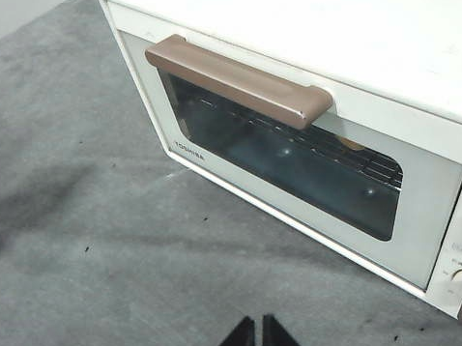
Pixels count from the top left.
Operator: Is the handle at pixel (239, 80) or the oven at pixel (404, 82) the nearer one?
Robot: The oven.
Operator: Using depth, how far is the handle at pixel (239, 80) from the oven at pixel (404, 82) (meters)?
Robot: 0.10 meters.
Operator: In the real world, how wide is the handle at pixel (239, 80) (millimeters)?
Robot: 26 millimeters.
